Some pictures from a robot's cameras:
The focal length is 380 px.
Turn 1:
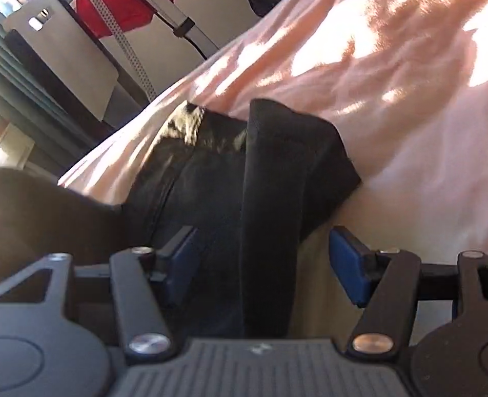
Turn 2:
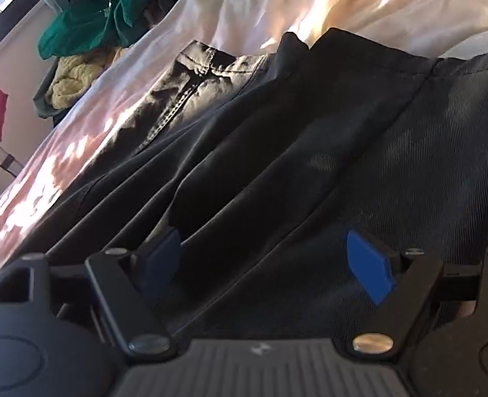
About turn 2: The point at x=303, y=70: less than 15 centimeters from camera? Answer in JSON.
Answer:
{"value": false}
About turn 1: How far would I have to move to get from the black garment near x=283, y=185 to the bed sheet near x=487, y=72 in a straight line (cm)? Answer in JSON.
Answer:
{"value_cm": 13.7}
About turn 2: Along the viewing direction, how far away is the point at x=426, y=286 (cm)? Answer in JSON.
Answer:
{"value_cm": 7.6}
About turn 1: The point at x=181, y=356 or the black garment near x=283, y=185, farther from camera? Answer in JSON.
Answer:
{"value": "black garment near x=283, y=185"}
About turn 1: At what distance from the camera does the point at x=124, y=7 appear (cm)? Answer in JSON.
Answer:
{"value_cm": 95.9}
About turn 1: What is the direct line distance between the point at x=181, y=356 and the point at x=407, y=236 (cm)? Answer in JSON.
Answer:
{"value_cm": 14.9}
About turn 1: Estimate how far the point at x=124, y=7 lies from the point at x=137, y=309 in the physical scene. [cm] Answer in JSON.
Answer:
{"value_cm": 109.7}
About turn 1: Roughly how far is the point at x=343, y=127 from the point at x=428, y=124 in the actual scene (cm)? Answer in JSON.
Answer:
{"value_cm": 5.7}
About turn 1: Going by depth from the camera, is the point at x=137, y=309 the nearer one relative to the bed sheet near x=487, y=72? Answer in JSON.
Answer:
{"value": true}
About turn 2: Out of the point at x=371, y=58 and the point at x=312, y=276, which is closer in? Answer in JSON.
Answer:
{"value": "point at x=312, y=276"}
